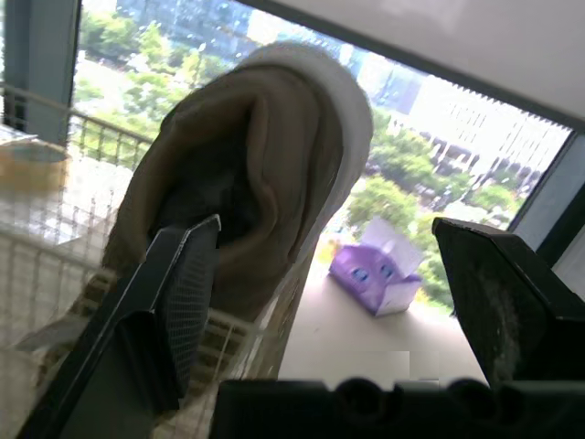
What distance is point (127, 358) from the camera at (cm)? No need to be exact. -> Looks like 6cm.
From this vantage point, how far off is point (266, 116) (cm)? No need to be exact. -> Around 15cm.
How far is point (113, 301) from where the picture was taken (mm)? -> Looks like 64mm.
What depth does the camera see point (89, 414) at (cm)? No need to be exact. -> Approximately 5cm.
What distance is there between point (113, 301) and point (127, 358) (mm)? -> Best guess: 10mm.
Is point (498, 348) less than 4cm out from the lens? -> nope
